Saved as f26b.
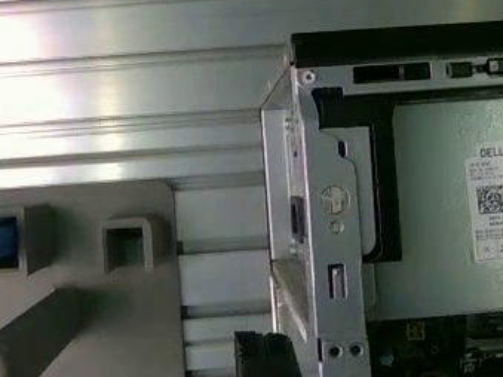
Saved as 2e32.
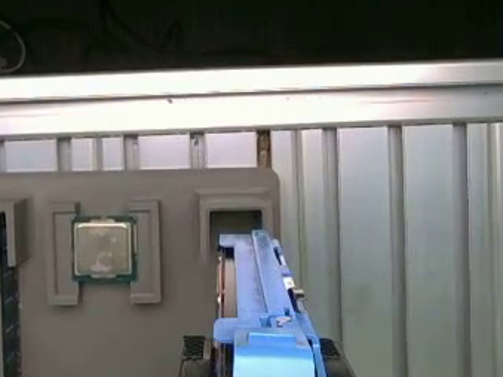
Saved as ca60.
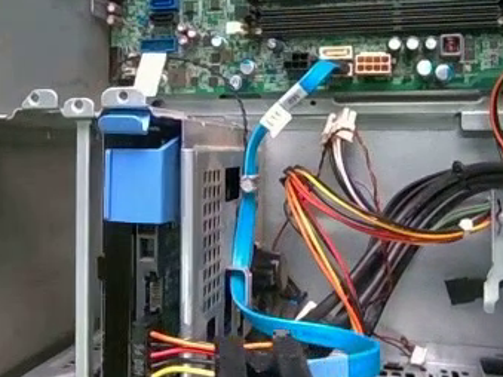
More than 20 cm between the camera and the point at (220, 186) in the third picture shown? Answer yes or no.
yes
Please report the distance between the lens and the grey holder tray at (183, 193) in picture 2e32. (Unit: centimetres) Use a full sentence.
The distance between the lens and the grey holder tray at (183, 193) in picture 2e32 is 34.7 cm.
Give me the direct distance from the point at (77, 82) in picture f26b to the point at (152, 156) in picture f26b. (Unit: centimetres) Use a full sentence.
The vector from the point at (77, 82) in picture f26b to the point at (152, 156) in picture f26b has a length of 6.6 cm.
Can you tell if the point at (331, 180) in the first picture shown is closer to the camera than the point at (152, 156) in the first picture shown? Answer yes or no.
yes
